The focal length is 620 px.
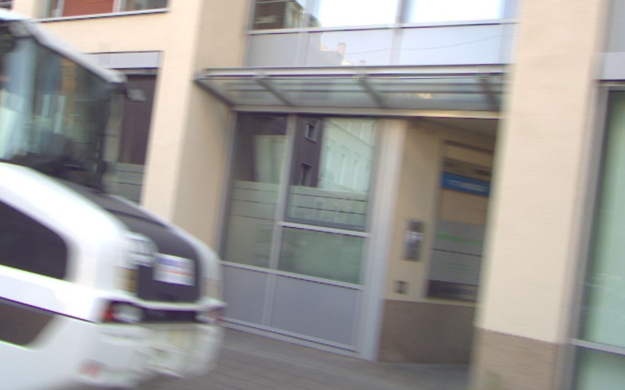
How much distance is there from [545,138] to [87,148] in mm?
4181

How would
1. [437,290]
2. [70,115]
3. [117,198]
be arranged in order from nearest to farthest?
[70,115] → [117,198] → [437,290]

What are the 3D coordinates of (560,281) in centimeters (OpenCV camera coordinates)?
(217, 75, 590)

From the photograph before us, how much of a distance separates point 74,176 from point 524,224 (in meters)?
4.20

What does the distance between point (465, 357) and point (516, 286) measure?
2696mm

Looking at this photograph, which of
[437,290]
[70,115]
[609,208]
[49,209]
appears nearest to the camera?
[49,209]

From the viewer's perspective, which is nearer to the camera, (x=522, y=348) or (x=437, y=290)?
(x=522, y=348)

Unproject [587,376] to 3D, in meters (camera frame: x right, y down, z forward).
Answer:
(2.56, 1.66, 6.29)

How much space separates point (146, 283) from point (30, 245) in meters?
0.71

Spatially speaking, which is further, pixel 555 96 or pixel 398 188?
pixel 398 188

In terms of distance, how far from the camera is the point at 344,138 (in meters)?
8.12

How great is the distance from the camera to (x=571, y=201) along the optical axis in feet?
19.5

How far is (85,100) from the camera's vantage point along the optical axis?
381cm

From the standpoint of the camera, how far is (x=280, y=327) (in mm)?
8137

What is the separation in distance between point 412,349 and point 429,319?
1.44 feet

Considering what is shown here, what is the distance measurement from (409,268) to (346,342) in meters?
1.18

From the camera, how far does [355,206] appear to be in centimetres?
799

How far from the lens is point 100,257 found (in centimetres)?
288

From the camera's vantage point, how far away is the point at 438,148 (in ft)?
26.6

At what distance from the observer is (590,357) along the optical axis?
6.33 meters

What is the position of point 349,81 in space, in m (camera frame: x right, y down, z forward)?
(0.39, -1.22, 7.12)

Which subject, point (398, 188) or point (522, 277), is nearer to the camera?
point (522, 277)

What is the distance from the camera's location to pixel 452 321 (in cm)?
830
